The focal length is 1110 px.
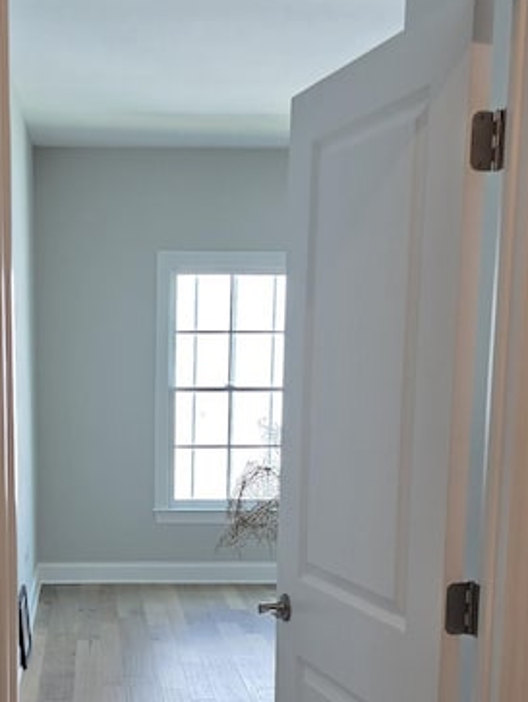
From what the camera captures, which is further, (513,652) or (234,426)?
(234,426)

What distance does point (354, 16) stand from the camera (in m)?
4.41

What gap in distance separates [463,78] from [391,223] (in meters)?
0.31

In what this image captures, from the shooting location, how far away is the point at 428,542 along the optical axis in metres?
1.92

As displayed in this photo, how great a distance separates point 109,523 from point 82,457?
473 millimetres

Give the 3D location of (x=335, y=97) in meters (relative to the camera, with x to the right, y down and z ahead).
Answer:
(0.14, -0.50, 2.41)

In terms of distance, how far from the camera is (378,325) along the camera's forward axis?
217cm

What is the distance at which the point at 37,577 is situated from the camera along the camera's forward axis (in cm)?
691

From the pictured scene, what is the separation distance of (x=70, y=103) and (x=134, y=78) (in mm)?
680

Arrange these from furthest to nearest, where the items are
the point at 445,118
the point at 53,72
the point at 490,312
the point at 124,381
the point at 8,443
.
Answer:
the point at 124,381 → the point at 53,72 → the point at 490,312 → the point at 445,118 → the point at 8,443

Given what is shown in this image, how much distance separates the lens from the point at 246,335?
7.36 m

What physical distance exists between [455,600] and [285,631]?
71 centimetres

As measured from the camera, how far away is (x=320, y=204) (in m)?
2.45

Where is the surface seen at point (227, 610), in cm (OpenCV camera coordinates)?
(-21, 155, 652)

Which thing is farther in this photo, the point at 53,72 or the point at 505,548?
the point at 53,72

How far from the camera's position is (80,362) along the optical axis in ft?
23.3

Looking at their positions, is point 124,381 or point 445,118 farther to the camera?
point 124,381

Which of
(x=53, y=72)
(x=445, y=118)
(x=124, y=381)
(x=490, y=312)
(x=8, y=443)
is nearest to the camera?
(x=8, y=443)

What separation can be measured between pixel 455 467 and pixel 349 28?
306cm

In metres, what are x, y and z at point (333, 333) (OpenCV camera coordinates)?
(0.14, -0.03, 2.34)

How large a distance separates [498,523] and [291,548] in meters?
0.78

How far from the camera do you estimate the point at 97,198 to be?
7.18 metres

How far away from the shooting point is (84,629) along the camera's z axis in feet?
19.4
